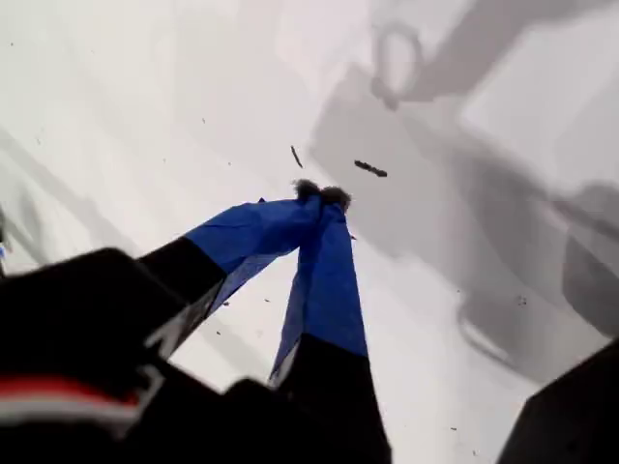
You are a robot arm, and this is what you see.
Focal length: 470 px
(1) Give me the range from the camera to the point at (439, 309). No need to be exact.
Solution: 20 cm
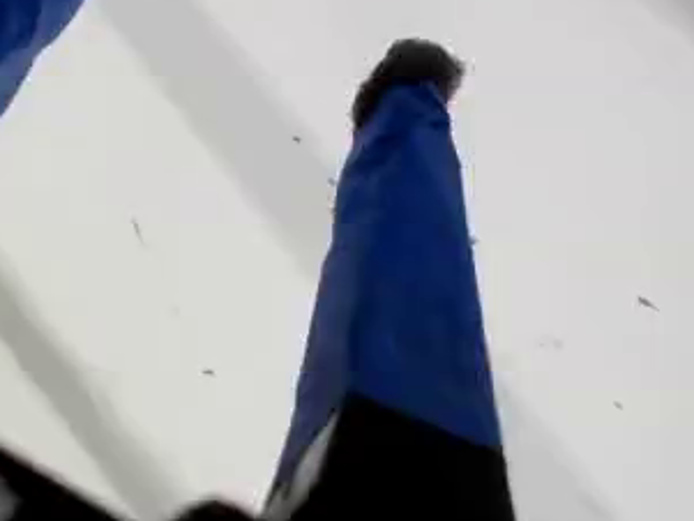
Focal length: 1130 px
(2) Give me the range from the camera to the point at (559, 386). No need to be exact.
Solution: 27 cm
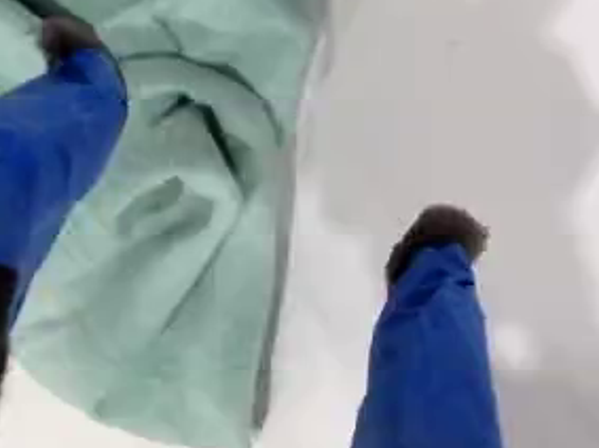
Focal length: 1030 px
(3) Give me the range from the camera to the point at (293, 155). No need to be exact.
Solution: 31 cm
